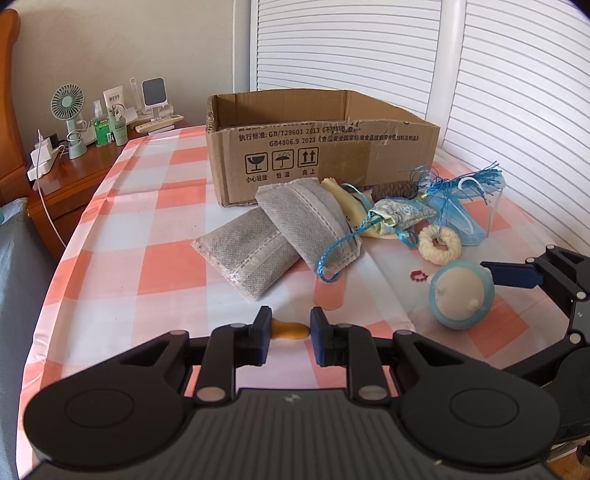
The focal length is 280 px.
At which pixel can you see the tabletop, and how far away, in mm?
(122, 270), 194 mm

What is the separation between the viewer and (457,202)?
0.227 meters

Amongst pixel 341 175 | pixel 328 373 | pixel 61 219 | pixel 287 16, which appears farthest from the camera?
pixel 287 16

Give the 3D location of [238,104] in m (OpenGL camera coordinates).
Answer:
(-0.091, 0.239, -0.409)

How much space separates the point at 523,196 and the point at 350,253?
0.423 meters

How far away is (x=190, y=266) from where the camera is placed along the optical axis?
0.668 feet

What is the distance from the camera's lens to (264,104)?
1.386 ft

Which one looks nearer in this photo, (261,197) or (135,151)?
(261,197)

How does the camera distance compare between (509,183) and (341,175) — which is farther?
(509,183)

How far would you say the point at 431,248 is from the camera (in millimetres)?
206

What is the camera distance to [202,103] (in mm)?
911

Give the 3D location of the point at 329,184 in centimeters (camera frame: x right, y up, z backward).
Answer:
(3.4, 5.8, -24.5)

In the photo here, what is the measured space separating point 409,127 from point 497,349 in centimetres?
22.5

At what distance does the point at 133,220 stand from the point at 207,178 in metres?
0.103

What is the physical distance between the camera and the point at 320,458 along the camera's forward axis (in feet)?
0.131

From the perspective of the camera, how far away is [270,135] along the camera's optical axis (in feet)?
0.728

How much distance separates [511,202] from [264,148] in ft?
1.137

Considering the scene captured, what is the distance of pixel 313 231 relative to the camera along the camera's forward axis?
7.74 inches
